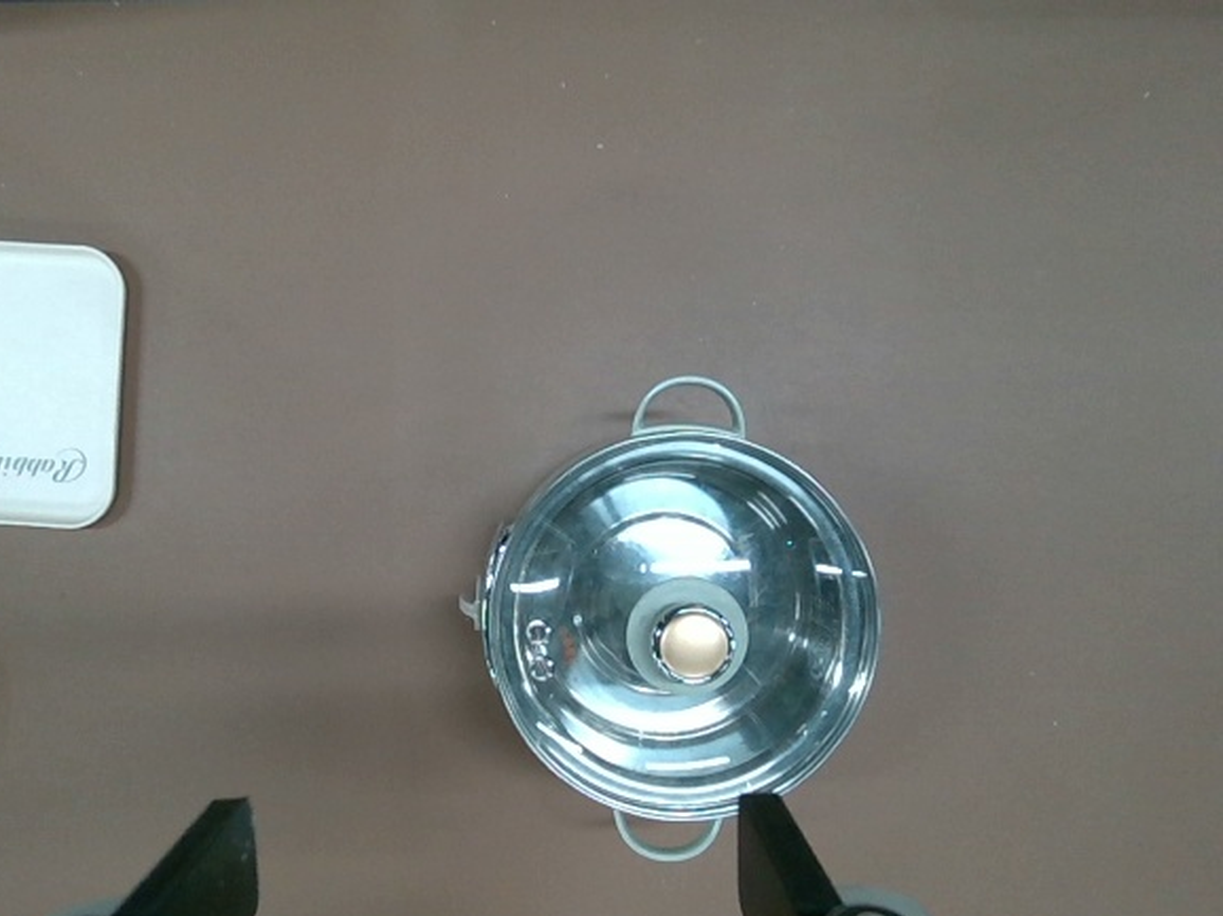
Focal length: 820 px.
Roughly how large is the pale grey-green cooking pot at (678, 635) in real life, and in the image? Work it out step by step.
Physical size ≈ 24.8 cm
Edge pixels: (548, 482), (817, 767)
Size in pixels = √((817 - 548)² + (767 - 482)²) = 392 px
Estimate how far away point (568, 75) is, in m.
0.623
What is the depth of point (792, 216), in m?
0.621
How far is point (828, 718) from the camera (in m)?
0.520
